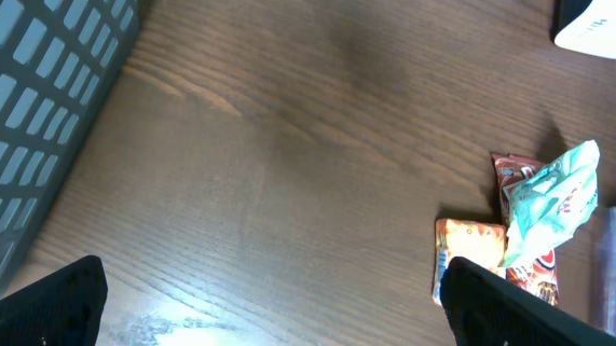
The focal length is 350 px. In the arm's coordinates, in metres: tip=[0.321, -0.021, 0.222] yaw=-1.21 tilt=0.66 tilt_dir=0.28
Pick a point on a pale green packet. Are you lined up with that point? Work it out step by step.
Pale green packet: at (552, 201)
Spot straight below the gripper: (255, 239)
Gap right in the picture ≈ 0.245 m
Gap up in the picture ≈ 0.035 m
Picture right, in the arm's axes = (cos(yaw), sin(yaw)) = (cos(-1.21), sin(-1.21)) = (0.353, -0.936)
Picture up, in the arm's axes = (-sin(yaw), cos(yaw)) = (0.936, 0.353)
Move = gap right × picture right + gap up × picture up = 0.245 × (0.353, -0.936) + 0.035 × (0.936, 0.353) = (0.119, -0.217) m
Goal = tip + move = (0.321, -0.021) + (0.119, -0.217) = (0.440, -0.238) m
Distance to move = √(0.119² + (-0.217)²) = 0.247 m
Lined up (within 0.02 m)? 0.247 ≥ 0.02, so no
